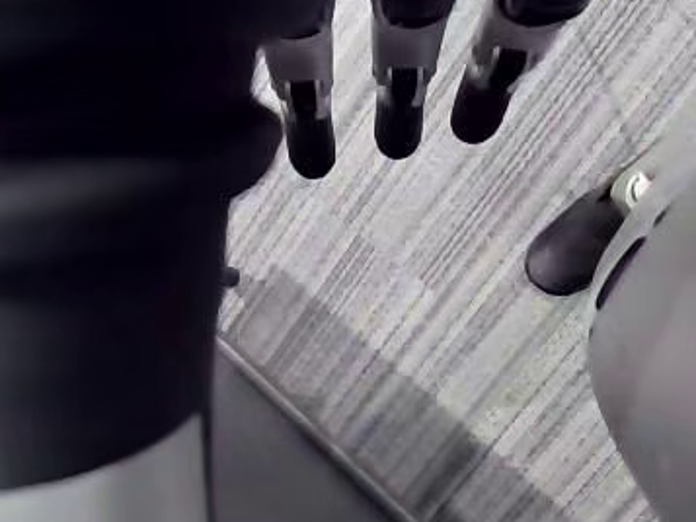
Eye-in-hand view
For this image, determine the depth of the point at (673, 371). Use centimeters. About 16.0 centimeters.
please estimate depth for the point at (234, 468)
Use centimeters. Approximately 29.8 centimeters.
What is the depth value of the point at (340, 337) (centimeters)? Looks like 66.5 centimeters.
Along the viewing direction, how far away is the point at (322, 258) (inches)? About 26.6 inches.
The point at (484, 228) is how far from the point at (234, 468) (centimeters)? Close to 39.8 centimeters.
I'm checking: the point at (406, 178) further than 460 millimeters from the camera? Yes.
